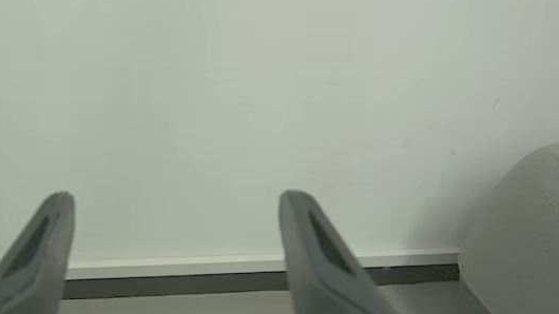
Can you tell how far point column 264, row 33 is from the camera? In cm, please. Number only.
65.1
Which is closer to the camera if you compare point column 515, row 138 and point column 152, row 236?
point column 152, row 236
Along the viewing direction, how far away is point column 50, row 104? In cm, please. Number only.
58.9
If I'm looking through this camera, how far away is point column 392, row 192? In cm, please. Number only.
82.9
Say whether point column 98, row 20 sits closer to the lens than point column 416, row 121 does.
yep
How distant is point column 50, row 104 from point column 152, row 236? In cm, please. Number only.
24.2
dist point column 515, row 138 to point column 98, row 20? In cm, please. Number only.
63.7
